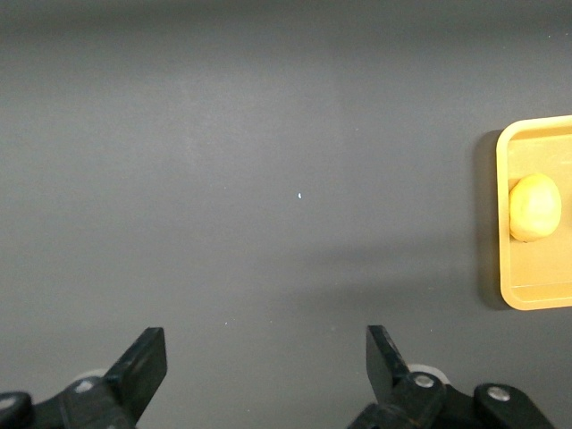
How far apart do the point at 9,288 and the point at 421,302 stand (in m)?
0.62

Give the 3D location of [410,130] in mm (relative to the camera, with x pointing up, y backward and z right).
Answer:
(123, -487, 172)

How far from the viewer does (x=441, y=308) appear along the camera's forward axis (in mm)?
518

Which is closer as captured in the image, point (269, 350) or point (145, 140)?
point (145, 140)

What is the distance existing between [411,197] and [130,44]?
17.67 inches

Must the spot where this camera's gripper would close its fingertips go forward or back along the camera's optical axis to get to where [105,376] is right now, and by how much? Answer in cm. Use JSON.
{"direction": "back", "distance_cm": 5.0}

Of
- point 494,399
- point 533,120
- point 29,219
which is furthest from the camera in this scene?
point 29,219

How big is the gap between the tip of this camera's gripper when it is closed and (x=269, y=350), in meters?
0.39

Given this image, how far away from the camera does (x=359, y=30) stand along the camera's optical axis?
471mm

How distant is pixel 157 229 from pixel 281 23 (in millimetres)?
337

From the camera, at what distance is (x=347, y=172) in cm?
49.4

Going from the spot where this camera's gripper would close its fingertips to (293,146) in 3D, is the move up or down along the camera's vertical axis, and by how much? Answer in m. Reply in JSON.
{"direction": "up", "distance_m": 0.164}

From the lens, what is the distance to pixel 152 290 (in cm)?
51.5

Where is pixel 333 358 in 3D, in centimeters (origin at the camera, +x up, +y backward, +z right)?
(-21.5, -52.8, 6.9)

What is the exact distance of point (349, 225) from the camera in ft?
1.65

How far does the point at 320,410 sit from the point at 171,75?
21.50 inches

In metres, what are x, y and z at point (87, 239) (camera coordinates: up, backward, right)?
(-0.032, -0.506, -0.297)

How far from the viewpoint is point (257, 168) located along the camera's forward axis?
19.42 inches

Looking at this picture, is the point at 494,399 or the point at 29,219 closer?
the point at 494,399

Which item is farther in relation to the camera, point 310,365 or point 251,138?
point 310,365

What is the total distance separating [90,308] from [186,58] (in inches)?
15.47

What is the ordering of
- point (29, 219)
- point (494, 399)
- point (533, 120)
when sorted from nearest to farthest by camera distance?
point (494, 399) → point (533, 120) → point (29, 219)

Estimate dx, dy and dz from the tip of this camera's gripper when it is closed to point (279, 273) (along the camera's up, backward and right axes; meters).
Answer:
(-0.020, -0.348, -0.004)

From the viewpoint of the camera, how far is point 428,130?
1.596 ft

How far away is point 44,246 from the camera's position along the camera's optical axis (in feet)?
1.66

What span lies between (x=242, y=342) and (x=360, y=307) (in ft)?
0.61

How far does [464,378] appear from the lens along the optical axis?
532 millimetres
